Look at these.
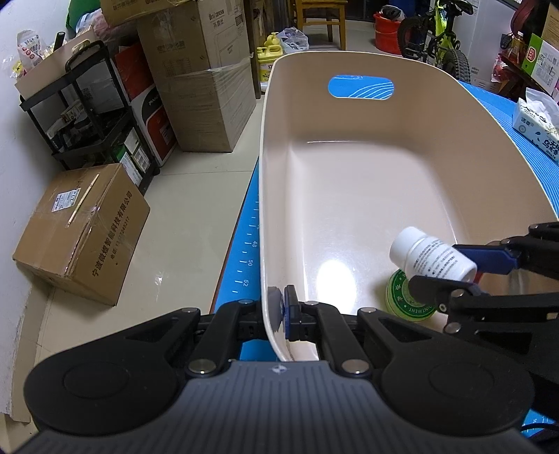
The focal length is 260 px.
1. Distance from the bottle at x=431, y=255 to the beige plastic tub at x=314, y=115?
218 millimeters
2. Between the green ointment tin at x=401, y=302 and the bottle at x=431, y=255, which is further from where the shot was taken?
the green ointment tin
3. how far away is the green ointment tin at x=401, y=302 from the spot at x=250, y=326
135 millimeters
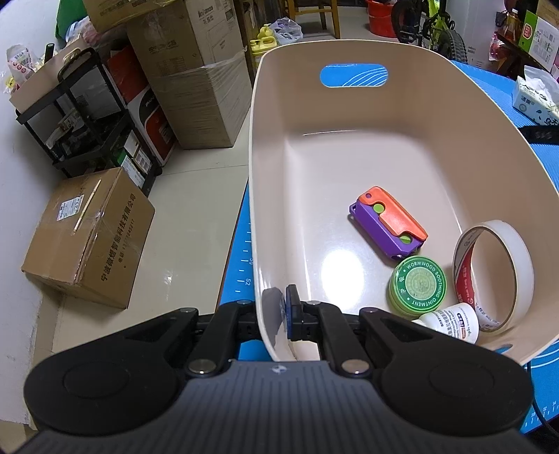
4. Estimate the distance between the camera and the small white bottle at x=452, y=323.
144 millimeters
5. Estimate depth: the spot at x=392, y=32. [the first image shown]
1431 millimeters
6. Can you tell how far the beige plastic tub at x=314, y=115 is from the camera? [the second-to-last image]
290 millimeters
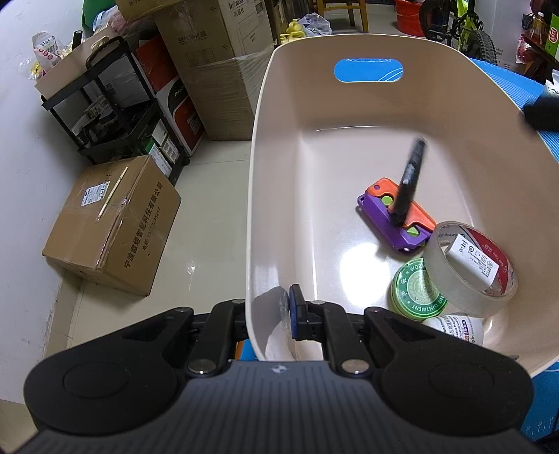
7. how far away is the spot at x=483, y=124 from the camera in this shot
180 millimeters
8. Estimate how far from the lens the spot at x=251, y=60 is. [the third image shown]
765 millimeters
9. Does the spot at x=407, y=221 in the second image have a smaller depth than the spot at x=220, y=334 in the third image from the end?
no
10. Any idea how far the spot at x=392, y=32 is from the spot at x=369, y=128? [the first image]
1941 millimeters
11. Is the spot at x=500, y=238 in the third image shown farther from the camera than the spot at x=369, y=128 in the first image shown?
no
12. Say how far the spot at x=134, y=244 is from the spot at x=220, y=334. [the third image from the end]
846 millimeters
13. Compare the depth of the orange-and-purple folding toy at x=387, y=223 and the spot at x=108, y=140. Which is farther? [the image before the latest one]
the spot at x=108, y=140
